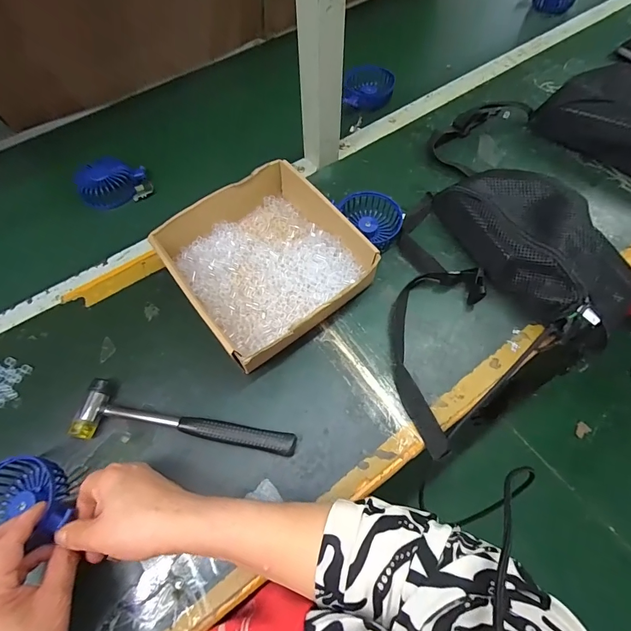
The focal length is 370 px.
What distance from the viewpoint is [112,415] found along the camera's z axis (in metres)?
0.408

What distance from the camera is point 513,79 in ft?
2.160

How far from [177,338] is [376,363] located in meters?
0.243

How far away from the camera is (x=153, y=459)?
1.302 feet

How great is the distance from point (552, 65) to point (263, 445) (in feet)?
2.621

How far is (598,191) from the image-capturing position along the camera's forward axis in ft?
1.788

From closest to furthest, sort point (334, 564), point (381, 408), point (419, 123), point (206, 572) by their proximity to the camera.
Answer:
point (334, 564) → point (206, 572) → point (381, 408) → point (419, 123)

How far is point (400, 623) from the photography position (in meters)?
0.256

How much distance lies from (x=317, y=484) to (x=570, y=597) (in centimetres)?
91.2

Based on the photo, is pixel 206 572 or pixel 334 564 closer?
pixel 334 564

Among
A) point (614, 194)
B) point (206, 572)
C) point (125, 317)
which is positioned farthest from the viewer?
point (614, 194)

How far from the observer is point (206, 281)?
476 mm

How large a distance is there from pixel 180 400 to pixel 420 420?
0.884 feet

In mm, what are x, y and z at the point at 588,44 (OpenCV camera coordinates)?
(501, -498, 686)

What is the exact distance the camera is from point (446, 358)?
0.453 meters

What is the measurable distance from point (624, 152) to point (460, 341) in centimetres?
39.2

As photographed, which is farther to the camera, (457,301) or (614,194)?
(614,194)

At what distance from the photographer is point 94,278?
0.493m

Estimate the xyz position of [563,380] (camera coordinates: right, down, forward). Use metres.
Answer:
(0.726, 0.191, 1.092)

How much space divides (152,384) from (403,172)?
0.464 metres

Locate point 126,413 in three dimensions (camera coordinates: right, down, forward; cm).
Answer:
(-20.7, 10.8, 41.0)

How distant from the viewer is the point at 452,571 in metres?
0.258
